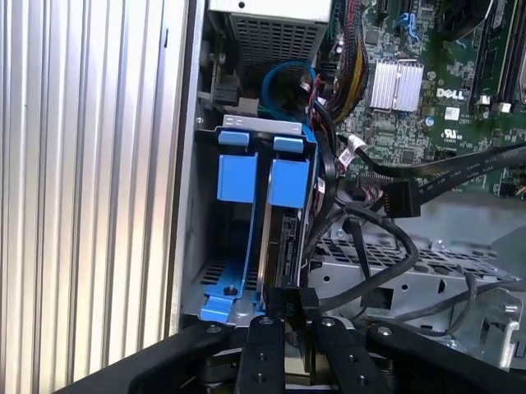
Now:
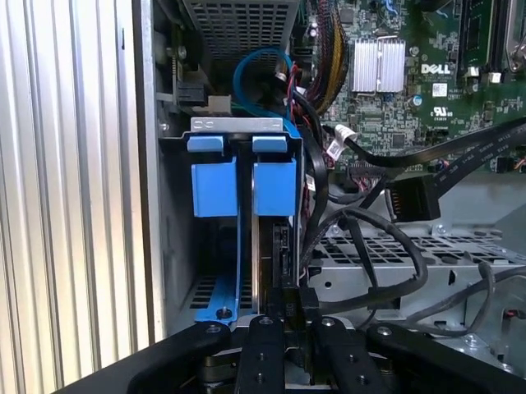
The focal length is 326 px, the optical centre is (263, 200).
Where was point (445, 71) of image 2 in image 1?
[459, 96]
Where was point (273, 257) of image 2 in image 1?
[280, 243]
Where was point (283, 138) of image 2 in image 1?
[301, 140]
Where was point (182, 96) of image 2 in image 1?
[217, 95]
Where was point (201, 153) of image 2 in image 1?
[229, 146]
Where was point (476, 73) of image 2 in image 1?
[487, 101]
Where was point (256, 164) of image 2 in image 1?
[274, 160]
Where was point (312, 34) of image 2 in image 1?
[338, 50]
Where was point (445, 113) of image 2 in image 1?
[455, 136]
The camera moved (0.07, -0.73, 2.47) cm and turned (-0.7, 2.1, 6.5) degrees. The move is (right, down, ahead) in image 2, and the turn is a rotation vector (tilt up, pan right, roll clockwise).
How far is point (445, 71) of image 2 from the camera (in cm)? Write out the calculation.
Match in image 1: (459, 96)
Lens distortion: small
Without the rotation = (459, 96) rotated by (0.7, -2.1, -6.5) degrees = (431, 73)
Parallax in x = 431 - 445 = -14 px
Pixels from centre = 431 - 263 = 168 px
Depth = (focal length · move right - pixels from centre · move ahead) / parallax = (326 · 0.07 - 168 · 2.47) / (-14) = (22.82 - 414.96) / (-14) = -392.14 / (-14) = 28.0 cm
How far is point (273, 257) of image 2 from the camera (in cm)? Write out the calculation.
Match in image 1: (280, 243)
Lens distortion: small
Without the rotation = (280, 243) rotated by (0.7, -2.1, -6.5) degrees = (273, 237)
Parallax in y = 237 - 257 = -20 px
Pixels from centre = 237 - 200 = 37 px
Depth = (focal length · move down - pixels from centre · move ahead) / parallax = (326 · (-0.73) - 37 · 2.47) / (-20) = (-237.98 - 91.39) / (-20) = -329.37 / (-20) = 16.5 cm
